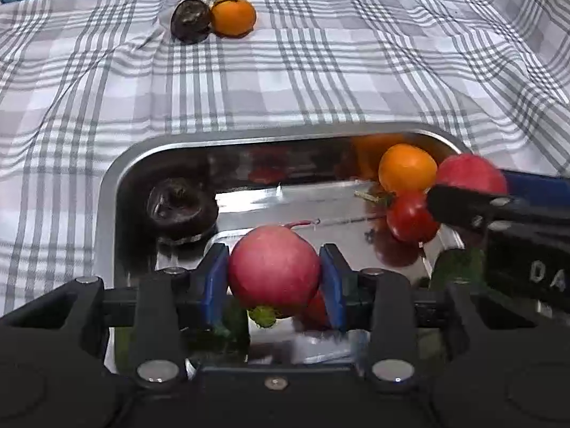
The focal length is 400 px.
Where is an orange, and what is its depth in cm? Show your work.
Position in the image: (234, 16)
Opposite edges: (210, 19), (256, 16)
Span in the image = sqrt((256 - 210)^2 + (19 - 16)^2) = 46 px
Actual span ≈ 4.2 cm
Distance = focal length * actual span / span in the image = 400 * 4.2 / 46 = 36.5 cm
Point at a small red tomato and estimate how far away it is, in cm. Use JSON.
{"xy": [410, 218], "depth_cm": 23.5}
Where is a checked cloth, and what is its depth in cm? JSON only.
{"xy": [381, 63], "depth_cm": 35.1}
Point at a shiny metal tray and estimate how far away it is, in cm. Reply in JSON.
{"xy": [114, 197], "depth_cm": 21.3}
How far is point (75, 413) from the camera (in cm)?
4.5
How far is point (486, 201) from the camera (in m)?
0.15
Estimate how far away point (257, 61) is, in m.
0.33
